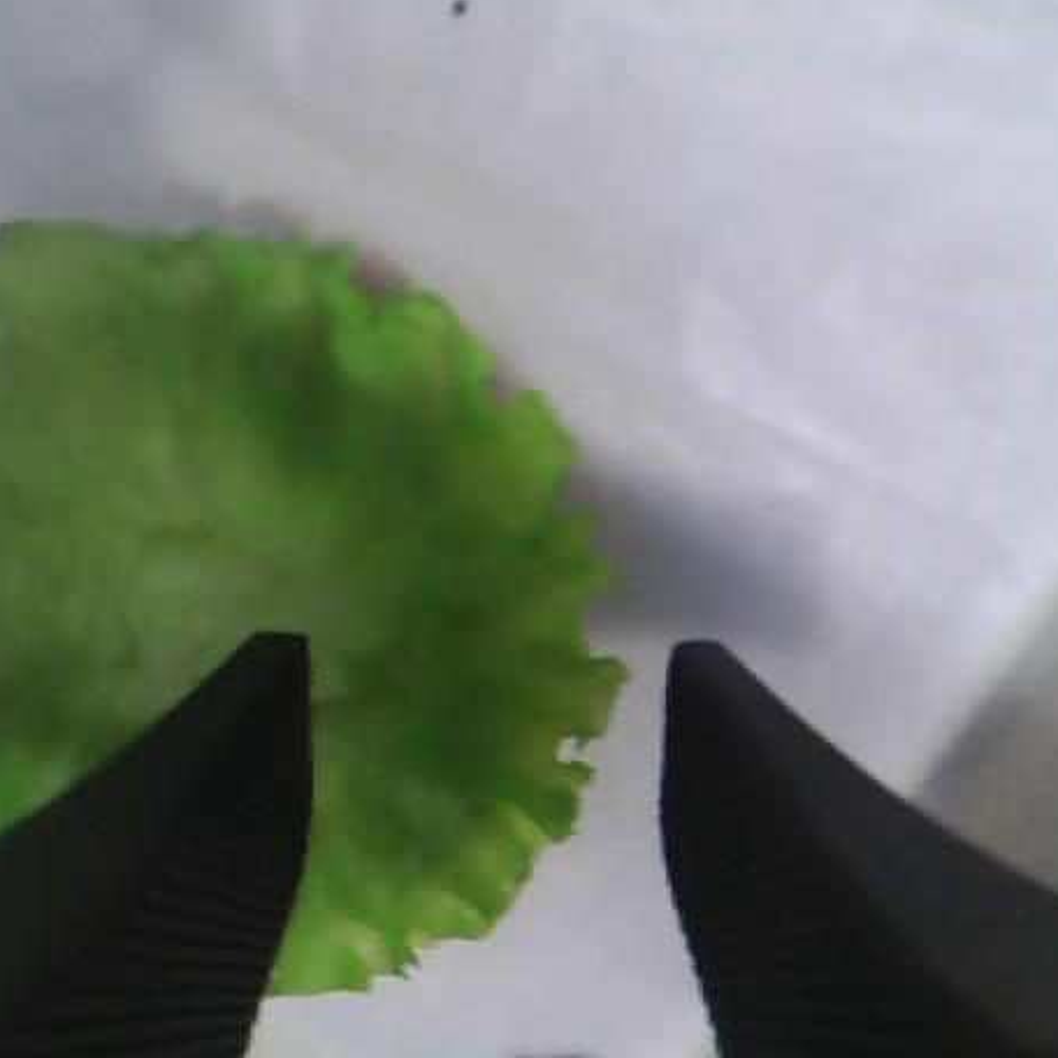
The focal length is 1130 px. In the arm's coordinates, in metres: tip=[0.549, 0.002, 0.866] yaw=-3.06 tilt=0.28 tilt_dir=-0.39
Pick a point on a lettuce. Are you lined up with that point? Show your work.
Lettuce: at (196, 574)
Where the gripper would land: (543, 619)
Gap right in the picture: about -0.043 m
Gap up in the picture: about 0.005 m
Picture right, in the arm's axes = (cos(yaw), sin(yaw)) = (cos(-3.06), sin(-3.06)) = (-0.997, -0.082)
Picture up, in the arm's axes = (-sin(yaw), cos(yaw)) = (0.082, -0.997)
Move = gap right * picture right + gap up * picture up = -0.043 * (-0.997, -0.082) + 0.005 * (0.082, -0.997) = (0.043, -0.001) m
Target = tip + move = (0.549, 0.002) + (0.043, -0.001) = (0.592, 0.001) m
Distance to move = sqrt(0.043^2 + (-0.001)^2) = 0.043 m
Lined up (within 0.02 m)? 0.043 >= 0.02, so no
